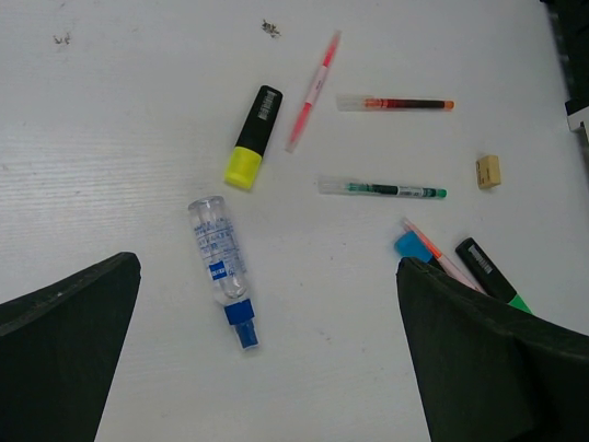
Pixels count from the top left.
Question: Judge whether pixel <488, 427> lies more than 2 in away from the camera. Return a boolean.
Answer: True

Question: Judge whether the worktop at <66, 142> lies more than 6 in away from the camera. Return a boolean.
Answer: True

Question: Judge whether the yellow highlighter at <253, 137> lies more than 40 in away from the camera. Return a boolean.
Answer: False

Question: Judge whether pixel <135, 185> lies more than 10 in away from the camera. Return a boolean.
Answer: True

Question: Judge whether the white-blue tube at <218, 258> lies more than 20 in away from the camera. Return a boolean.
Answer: False

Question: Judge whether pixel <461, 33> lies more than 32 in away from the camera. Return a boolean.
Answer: False

